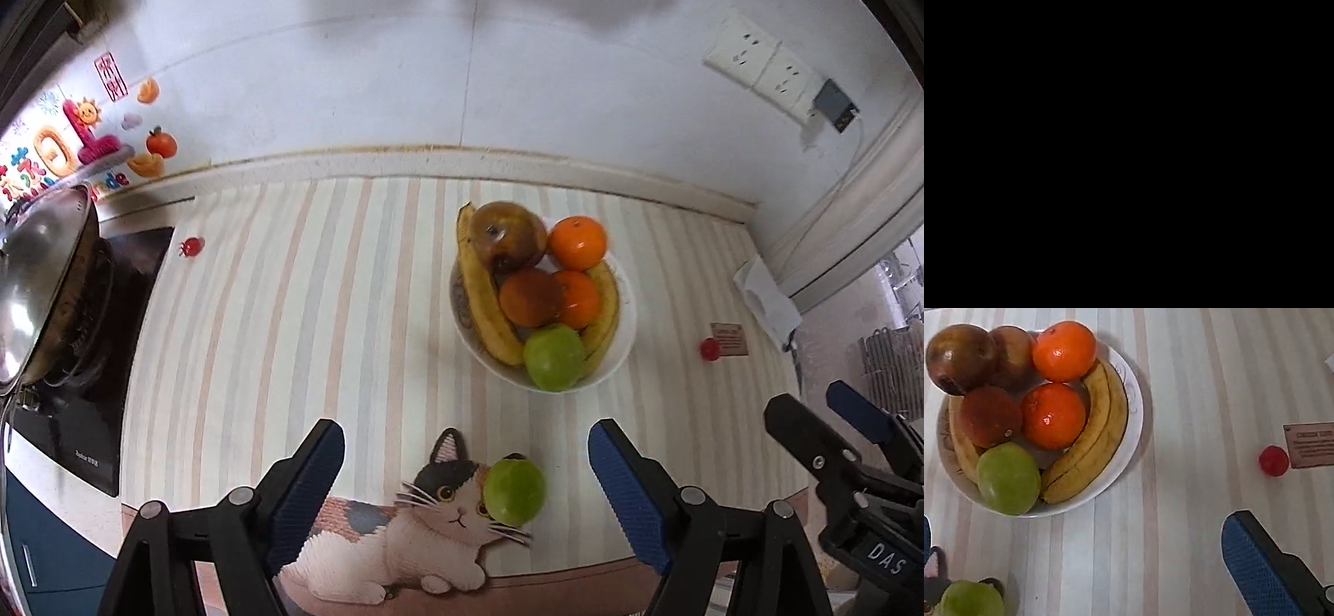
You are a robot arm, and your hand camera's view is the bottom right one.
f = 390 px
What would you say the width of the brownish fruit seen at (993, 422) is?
52 mm
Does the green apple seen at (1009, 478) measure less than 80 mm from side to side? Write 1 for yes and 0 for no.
1
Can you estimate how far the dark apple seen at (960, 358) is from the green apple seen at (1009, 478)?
110 mm
